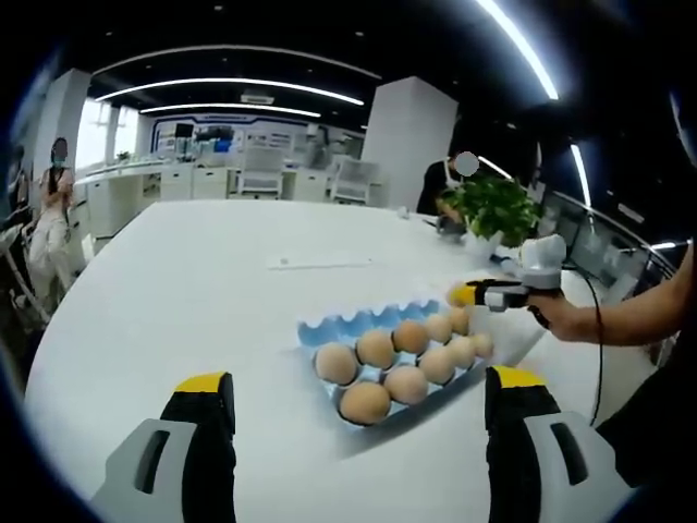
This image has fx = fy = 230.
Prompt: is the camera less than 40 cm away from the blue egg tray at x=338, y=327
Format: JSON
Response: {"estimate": true}

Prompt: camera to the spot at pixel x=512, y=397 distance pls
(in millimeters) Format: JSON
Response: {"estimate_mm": 69}

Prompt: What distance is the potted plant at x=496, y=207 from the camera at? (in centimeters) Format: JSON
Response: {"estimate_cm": 66.3}

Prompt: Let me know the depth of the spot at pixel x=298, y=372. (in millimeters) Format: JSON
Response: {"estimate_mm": 237}

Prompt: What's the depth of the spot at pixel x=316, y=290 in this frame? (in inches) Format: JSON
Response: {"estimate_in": 15.6}

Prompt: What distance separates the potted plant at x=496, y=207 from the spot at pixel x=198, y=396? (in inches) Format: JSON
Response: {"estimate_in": 33.1}

